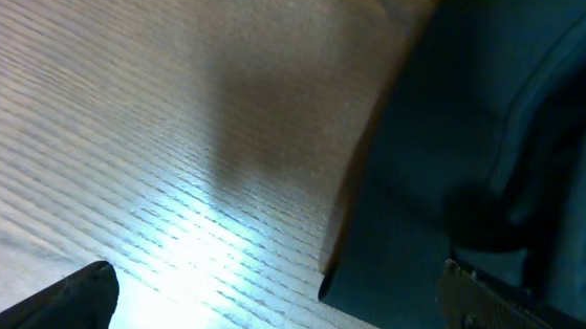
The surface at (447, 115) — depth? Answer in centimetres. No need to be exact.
17

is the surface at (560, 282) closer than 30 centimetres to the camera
Yep

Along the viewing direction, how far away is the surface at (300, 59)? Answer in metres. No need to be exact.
0.17

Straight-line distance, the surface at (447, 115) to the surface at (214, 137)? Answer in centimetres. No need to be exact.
12

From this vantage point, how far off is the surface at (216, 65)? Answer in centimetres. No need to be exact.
17

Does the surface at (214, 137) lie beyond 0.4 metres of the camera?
Nope

